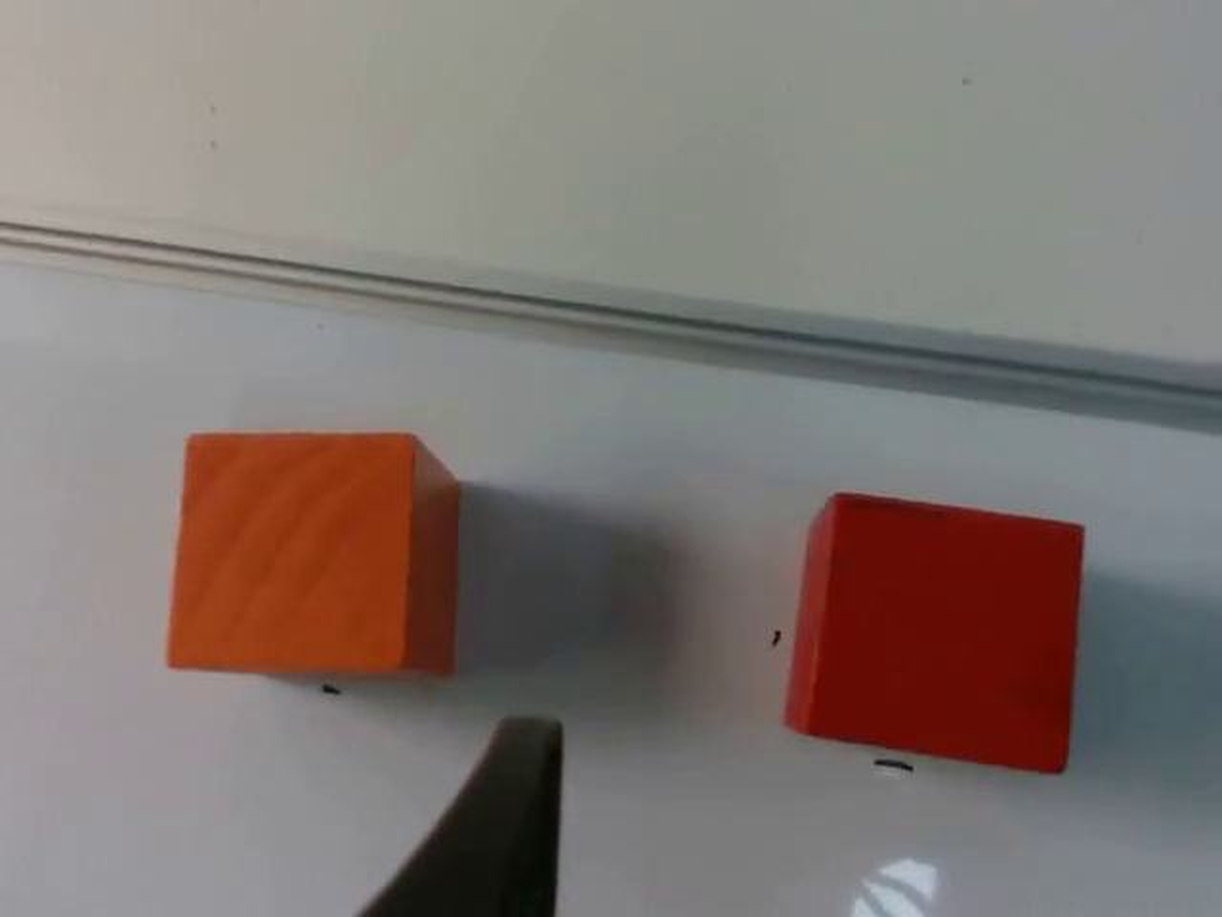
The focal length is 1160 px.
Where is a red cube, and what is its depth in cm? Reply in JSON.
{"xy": [936, 633], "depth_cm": 23.2}
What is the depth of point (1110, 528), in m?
0.284
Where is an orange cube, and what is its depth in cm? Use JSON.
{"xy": [316, 554], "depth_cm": 24.4}
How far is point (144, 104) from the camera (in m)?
0.337
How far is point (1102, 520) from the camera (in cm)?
28.4
